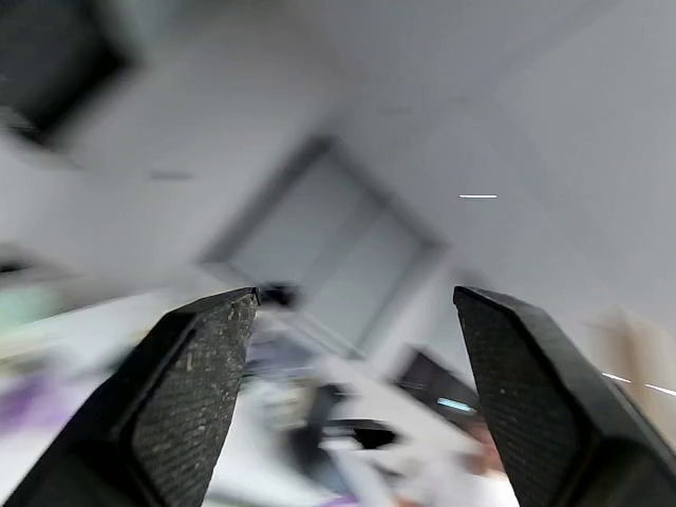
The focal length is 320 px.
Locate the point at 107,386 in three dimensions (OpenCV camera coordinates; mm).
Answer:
(-40, 18, 53)

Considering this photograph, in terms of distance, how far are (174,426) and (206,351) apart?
0.62 inches

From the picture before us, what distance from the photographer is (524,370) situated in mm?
63

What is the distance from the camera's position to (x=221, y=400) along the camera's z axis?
0.077m

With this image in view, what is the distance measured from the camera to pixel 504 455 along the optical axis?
7.2cm

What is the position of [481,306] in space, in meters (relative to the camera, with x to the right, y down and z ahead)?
(0.034, 0.008, 0.082)

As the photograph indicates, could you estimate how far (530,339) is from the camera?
0.205 ft

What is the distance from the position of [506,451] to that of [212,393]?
0.218 ft

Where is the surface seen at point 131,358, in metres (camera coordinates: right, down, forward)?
(-0.040, 0.015, 0.058)

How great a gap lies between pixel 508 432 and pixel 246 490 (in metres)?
0.732

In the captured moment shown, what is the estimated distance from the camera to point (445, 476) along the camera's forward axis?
4.180 feet

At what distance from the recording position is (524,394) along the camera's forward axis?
0.063m

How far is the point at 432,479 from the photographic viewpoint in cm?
128.5

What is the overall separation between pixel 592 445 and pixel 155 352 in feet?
0.239

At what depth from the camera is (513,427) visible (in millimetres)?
68

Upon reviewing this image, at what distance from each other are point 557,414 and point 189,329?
0.069 m

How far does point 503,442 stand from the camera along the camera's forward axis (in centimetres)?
7.2
